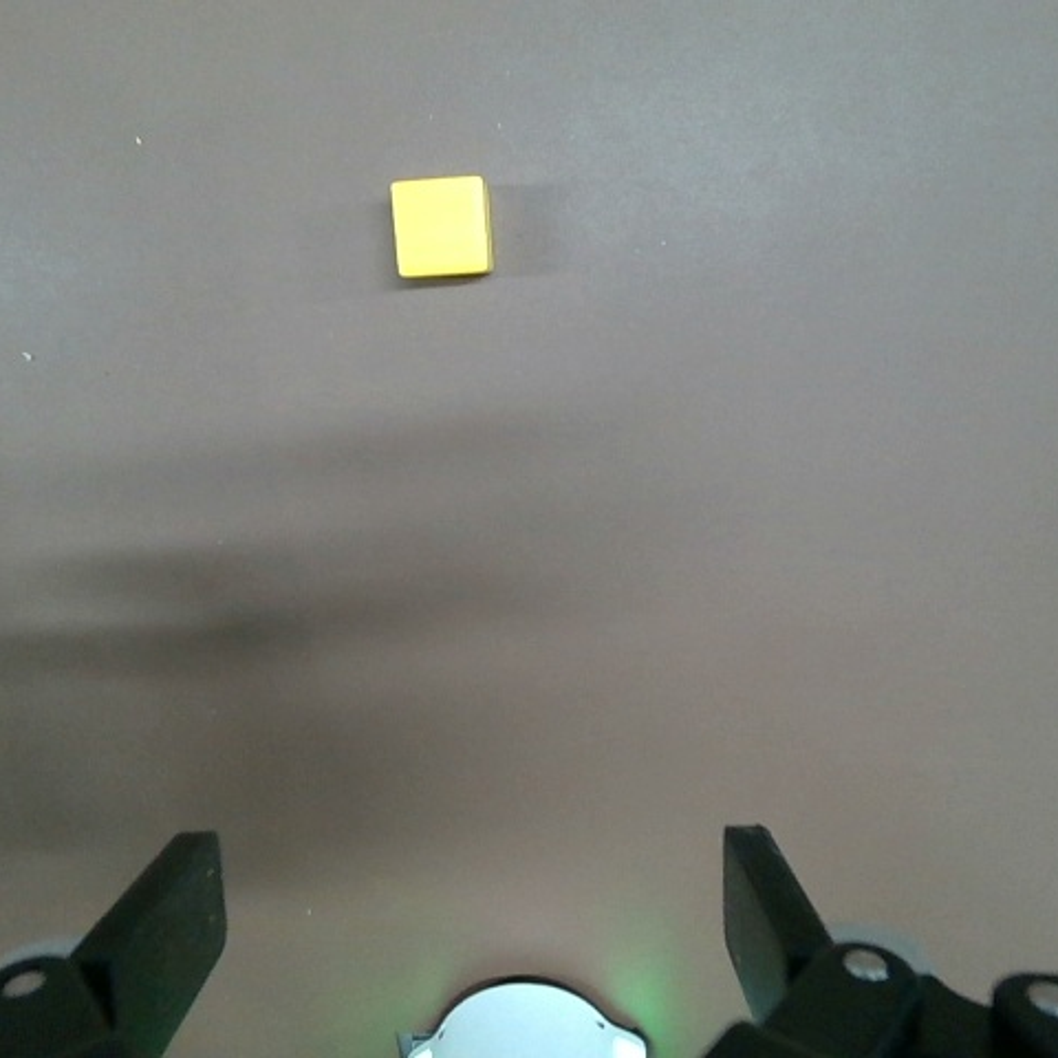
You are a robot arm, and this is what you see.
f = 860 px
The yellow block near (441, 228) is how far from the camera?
Roughly 0.470m
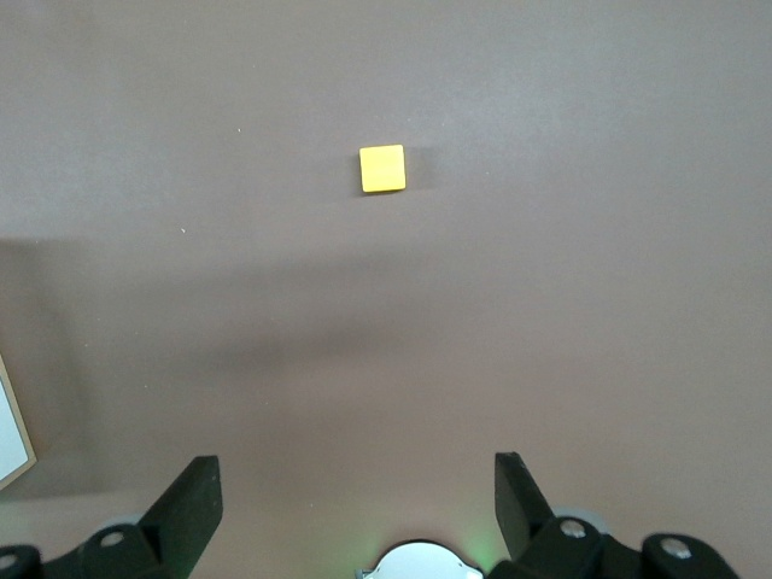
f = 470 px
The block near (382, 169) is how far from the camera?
Roughly 0.548m
